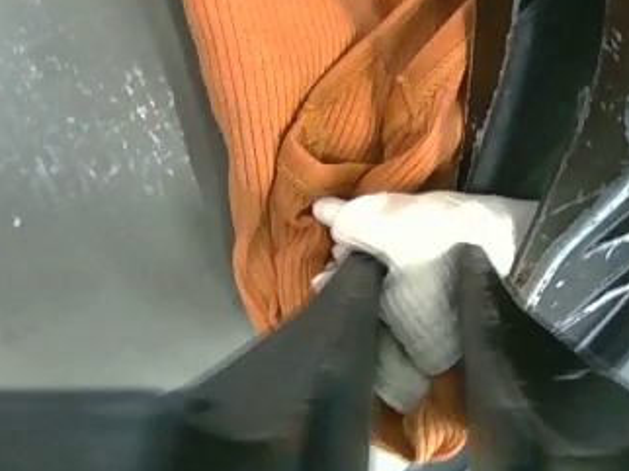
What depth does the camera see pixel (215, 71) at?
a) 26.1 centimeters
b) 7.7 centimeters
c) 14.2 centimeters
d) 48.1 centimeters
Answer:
c
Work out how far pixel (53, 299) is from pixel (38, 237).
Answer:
1.2 centimeters
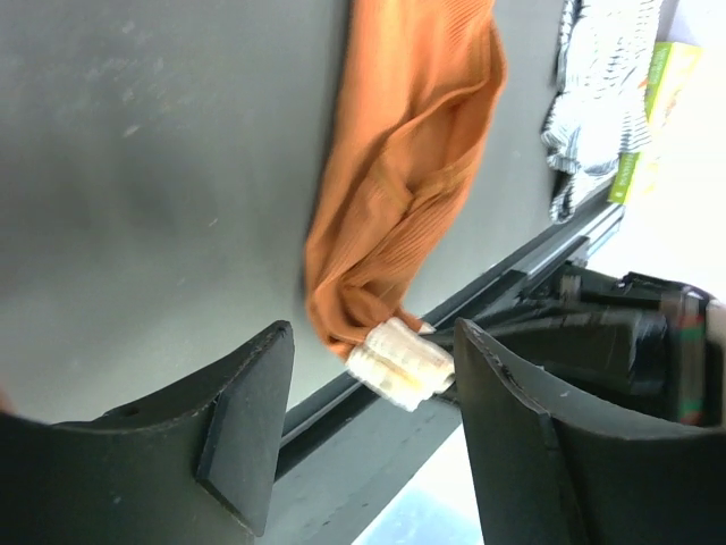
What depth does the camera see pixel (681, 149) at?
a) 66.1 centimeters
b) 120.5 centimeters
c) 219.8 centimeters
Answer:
a
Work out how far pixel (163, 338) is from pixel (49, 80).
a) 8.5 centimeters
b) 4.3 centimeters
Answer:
a
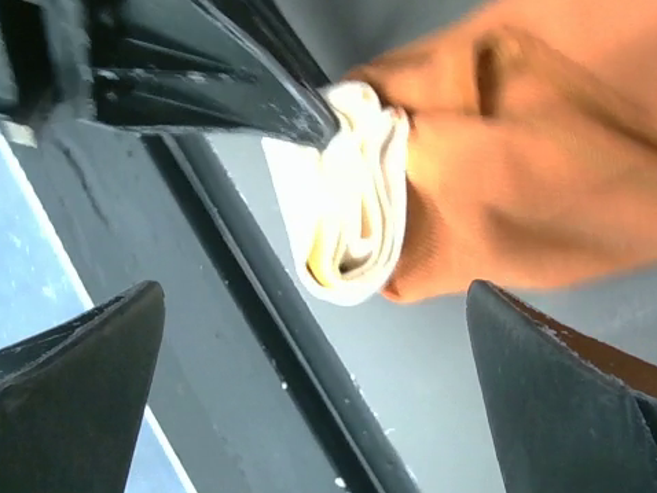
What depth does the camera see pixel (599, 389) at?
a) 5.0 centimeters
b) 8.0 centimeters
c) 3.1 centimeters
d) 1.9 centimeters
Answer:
b
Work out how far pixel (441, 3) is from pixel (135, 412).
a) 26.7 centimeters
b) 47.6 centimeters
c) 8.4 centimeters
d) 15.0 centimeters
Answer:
d
